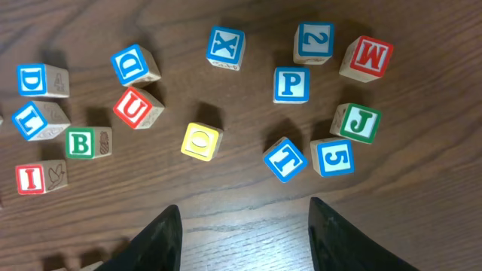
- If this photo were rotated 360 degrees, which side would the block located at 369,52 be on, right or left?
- Right
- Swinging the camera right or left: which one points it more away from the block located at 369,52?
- Left
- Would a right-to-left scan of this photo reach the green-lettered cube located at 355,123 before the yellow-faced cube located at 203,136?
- Yes
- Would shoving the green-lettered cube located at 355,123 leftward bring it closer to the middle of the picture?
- Yes
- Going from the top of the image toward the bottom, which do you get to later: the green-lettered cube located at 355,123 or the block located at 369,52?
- The green-lettered cube
